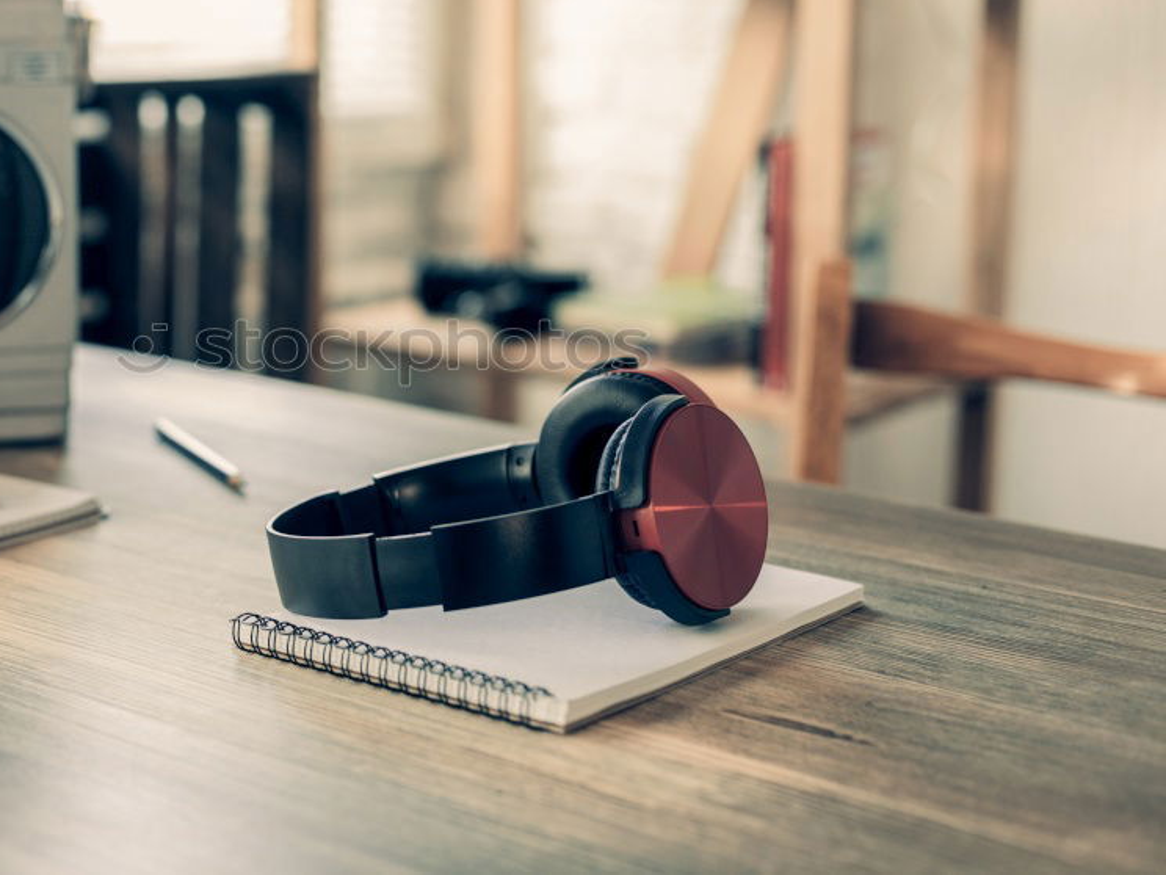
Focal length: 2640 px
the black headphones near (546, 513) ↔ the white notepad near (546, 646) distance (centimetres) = 5.0
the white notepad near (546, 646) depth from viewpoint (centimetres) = 98.1
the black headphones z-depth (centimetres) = 97.7
